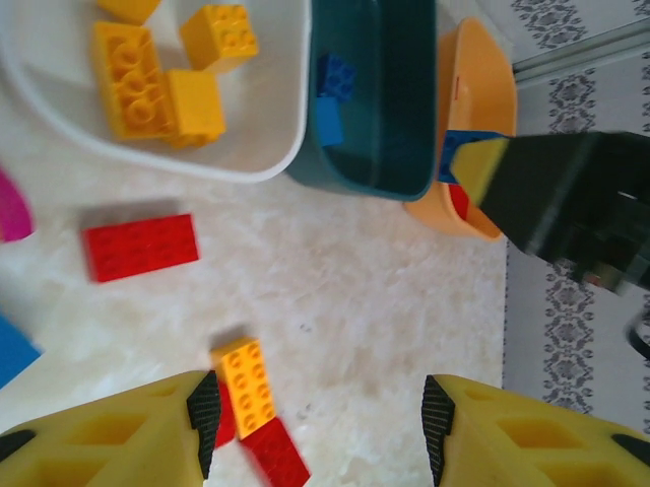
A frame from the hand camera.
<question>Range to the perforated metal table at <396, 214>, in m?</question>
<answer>not in frame</answer>
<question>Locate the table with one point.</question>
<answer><356, 284></answer>
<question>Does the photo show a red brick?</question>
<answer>yes</answer>
